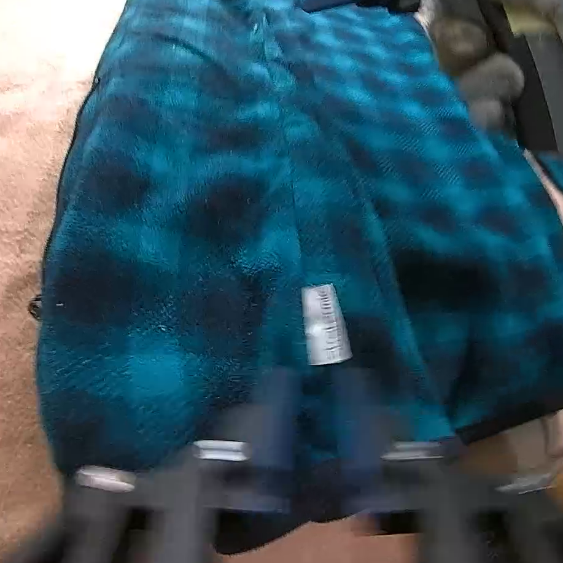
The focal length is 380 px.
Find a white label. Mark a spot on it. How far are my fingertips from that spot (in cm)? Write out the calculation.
Where the fingertips would meet: at (311, 380), depth ≈ 13.1 cm
White label: at (323, 347), depth ≈ 14.4 cm
Forward = object depth - fingertip depth = 14.4 - 13.1 = 1.3 cm
Right of the fingertips ≈ 0.4 cm
Down from the fingertips ≈ -0.9 cm
Distance = √(forward² + right² + down²) = √(1.3² + 0.4² + (-0.9)²) = 1.6 cm
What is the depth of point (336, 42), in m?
0.318
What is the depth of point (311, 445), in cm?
12.2
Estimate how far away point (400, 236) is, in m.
0.210
